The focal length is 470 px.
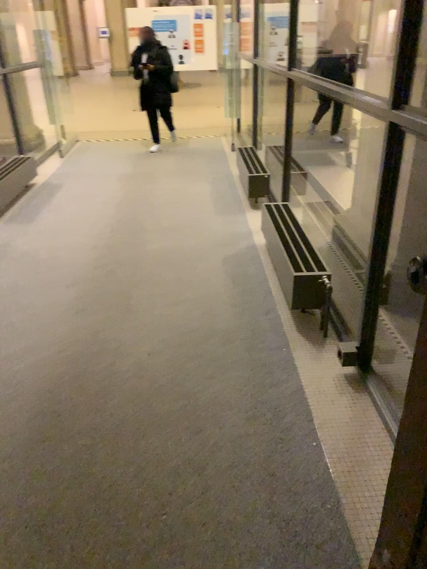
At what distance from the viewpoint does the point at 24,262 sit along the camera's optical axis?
11.2 ft

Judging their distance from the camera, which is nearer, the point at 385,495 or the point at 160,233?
the point at 385,495

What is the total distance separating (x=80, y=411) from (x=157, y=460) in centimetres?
45

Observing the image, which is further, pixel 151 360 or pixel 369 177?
pixel 369 177

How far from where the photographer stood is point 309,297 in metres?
2.49

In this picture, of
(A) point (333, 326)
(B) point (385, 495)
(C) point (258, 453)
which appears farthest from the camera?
(A) point (333, 326)

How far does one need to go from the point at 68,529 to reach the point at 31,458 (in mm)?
375

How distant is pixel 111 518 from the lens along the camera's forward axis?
1.56m

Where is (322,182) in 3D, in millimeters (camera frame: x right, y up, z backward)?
(1071, 936, -4605)

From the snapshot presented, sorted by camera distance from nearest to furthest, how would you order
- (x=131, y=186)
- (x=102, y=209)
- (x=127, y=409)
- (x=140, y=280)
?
(x=127, y=409)
(x=140, y=280)
(x=102, y=209)
(x=131, y=186)

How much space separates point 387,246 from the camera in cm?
189

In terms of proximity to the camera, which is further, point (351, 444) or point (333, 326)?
point (333, 326)

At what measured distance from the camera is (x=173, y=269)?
127 inches

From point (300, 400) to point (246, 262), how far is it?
4.57 ft

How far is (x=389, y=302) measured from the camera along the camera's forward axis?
7.25 feet

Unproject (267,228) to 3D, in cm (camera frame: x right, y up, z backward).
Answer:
(35, 31, -300)

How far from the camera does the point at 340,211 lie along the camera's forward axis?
3508 mm

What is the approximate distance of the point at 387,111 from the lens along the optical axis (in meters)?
1.71

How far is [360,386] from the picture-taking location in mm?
2080

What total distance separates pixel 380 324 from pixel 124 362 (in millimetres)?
1262

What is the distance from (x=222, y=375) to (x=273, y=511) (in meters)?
0.73

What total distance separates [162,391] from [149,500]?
556mm

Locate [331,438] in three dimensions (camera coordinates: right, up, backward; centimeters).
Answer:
(46, -62, -184)
